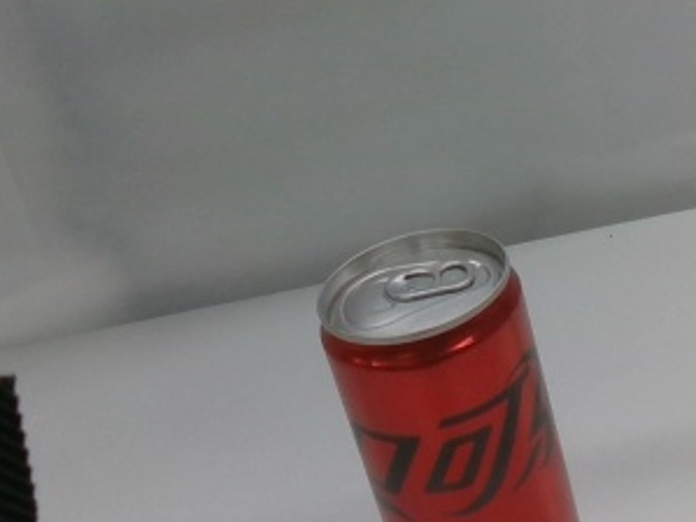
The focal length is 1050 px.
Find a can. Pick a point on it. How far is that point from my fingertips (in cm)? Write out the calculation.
Where the fingertips would meet: pixel (482, 454), depth ≈ 11.9 cm
Can: pixel (455, 422), depth ≈ 26.2 cm
Forward = object depth - fingertip depth = 26.2 - 11.9 = 14.3 cm
Right of the fingertips ≈ 0.2 cm
Down from the fingertips ≈ 3.1 cm
Total distance = √(forward² + right² + down²) = √(14.3² + 0.2² + 3.1²) = 14.6 cm
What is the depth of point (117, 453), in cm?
51.3
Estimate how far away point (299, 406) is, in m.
0.512
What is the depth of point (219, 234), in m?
0.627
